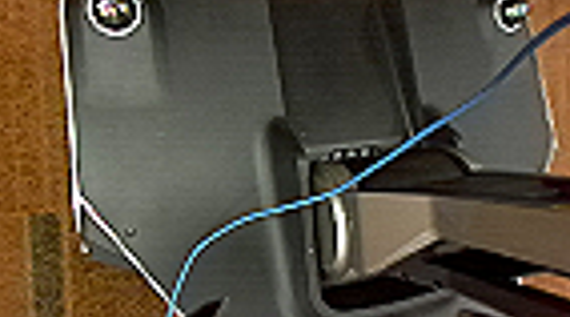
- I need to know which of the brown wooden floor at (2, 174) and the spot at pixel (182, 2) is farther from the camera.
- the brown wooden floor at (2, 174)
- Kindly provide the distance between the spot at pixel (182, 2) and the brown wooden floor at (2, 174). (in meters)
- roughly 0.439 m
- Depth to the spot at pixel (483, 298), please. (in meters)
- roughly 0.243 m
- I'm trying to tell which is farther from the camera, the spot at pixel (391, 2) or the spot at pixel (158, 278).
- the spot at pixel (391, 2)
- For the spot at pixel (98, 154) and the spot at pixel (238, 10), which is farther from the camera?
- the spot at pixel (238, 10)
